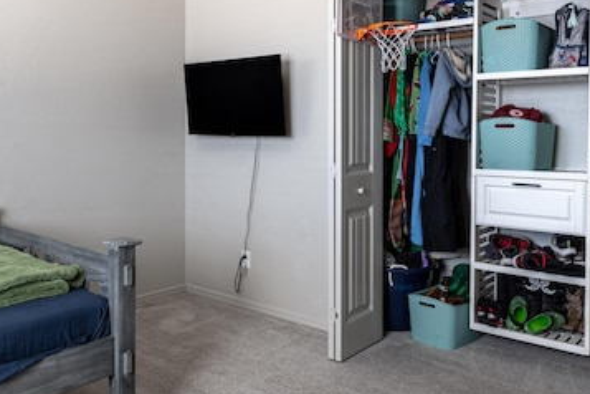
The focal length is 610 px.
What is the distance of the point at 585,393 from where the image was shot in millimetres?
2993

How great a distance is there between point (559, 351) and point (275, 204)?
185cm

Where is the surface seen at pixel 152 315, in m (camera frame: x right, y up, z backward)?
(-0.93, -0.76, -4.02)

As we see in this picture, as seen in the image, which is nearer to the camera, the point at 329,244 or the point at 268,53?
the point at 329,244

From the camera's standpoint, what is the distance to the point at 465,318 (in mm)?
3554

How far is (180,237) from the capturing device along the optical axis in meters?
4.55

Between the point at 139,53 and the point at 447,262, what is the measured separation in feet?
8.08

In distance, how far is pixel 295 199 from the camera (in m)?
3.96

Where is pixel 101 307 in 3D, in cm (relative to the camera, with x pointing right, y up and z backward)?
(-77, -43, -243)

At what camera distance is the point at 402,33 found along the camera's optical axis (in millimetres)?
3419

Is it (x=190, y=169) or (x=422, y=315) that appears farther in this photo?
(x=190, y=169)

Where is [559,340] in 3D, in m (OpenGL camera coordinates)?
(1.32, -0.71, -3.20)

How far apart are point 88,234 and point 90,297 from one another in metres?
1.53

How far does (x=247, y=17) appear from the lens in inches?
160

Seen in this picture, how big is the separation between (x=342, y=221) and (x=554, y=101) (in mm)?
1384

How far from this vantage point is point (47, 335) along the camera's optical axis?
2255mm

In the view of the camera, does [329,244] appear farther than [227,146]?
No

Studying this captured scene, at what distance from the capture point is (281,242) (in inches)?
160

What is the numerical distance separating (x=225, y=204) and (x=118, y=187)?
2.48 feet

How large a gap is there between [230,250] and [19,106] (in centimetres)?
170

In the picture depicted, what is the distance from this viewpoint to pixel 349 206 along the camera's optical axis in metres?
3.33
